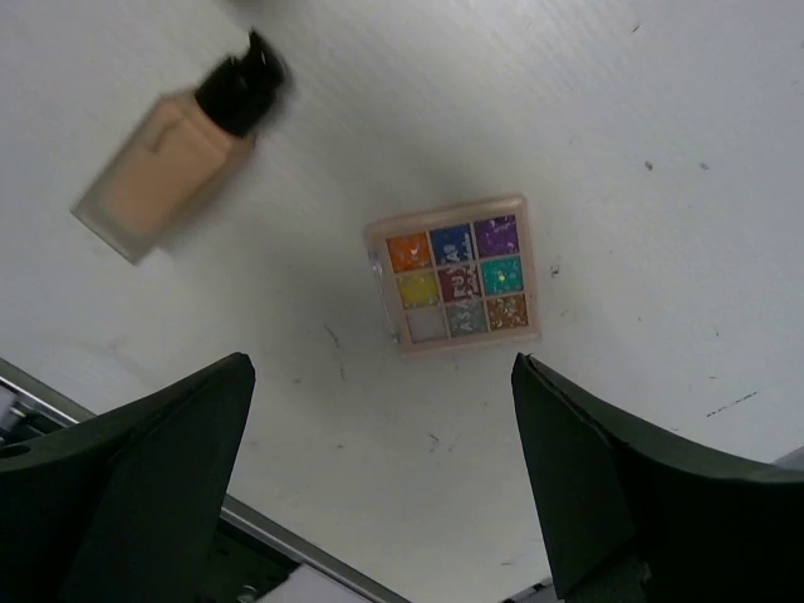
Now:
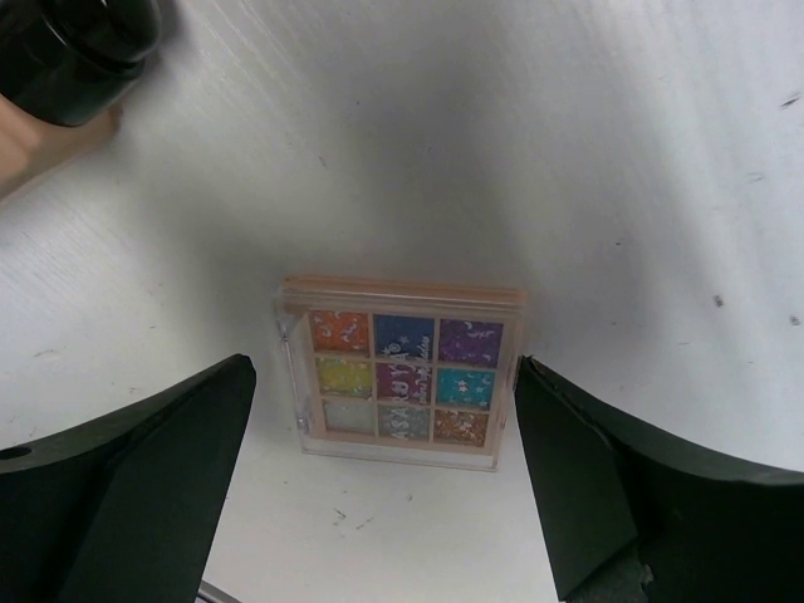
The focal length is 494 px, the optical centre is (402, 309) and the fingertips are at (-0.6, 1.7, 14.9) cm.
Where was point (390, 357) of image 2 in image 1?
[446, 264]
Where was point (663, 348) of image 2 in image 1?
[627, 212]
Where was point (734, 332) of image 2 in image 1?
[668, 186]
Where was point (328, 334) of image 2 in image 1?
[402, 257]
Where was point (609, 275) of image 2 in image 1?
[573, 165]
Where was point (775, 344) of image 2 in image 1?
[698, 188]
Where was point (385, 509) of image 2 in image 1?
[468, 421]
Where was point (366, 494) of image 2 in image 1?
[451, 407]
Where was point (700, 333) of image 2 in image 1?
[647, 194]
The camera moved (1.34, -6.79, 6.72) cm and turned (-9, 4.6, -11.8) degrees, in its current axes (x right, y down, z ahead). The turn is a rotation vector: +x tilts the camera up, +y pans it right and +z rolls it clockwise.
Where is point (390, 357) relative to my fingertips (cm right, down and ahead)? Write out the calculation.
Same point in image 1: (446, 264)
Lens distortion: small
Without the rotation = (446, 264) rotated by (9, -4.6, 11.8) degrees = (424, 191)
Disparity in y = 191 - 357 = -166 px
Pixels from centre = 191 - 309 = -118 px
Depth = (focal length * move down - pixels from centre * move ahead) / disparity = (494 * (-6.79) - (-118) * 6.72) / (-166) = (-3354.26 - (-792.96)) / (-166) = -2561.3 / (-166) = 15.4 cm
Right of the camera = (x - centre x) * depth / focal length = (390 - 402) * 15.4 / 494 = -0.4 cm
Down from the camera = (y - centre y) * depth / focal length = (357 - 309) * 15.4 / 494 = 1.5 cm
Offset = (right, down, depth) - fingertips = (-0.4, 1.5, 15.4) - (-0.6, 1.7, 14.9) = (0.2, -0.2, 0.5) cm
Would the fingertips close on that exact spot? yes
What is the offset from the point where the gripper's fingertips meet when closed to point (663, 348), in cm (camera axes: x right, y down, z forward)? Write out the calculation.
Same point in image 1: (627, 212)
Lens distortion: small
Without the rotation = (627, 212) rotated by (9, -4.6, 11.8) degrees = (611, 179)
Disparity in y = 179 - 348 = -169 px
Pixels from centre = 179 - 309 = -130 px
Depth = (focal length * move down - pixels from centre * move ahead) / disparity = (494 * (-6.79) - (-130) * 6.72) / (-169) = (-3354.26 - (-873.6)) / (-169) = -2480.66 / (-169) = 14.7 cm
Right of the camera = (x - centre x) * depth / focal length = (663 - 402) * 14.7 / 494 = 7.8 cm
Down from the camera = (y - centre y) * depth / focal length = (348 - 309) * 14.7 / 494 = 1.2 cm
Offset = (right, down, depth) - fingertips = (7.8, 1.2, 14.7) - (-0.6, 1.7, 14.9) = (8.4, -0.5, -0.2) cm
Would the fingertips close on that exact spot? no
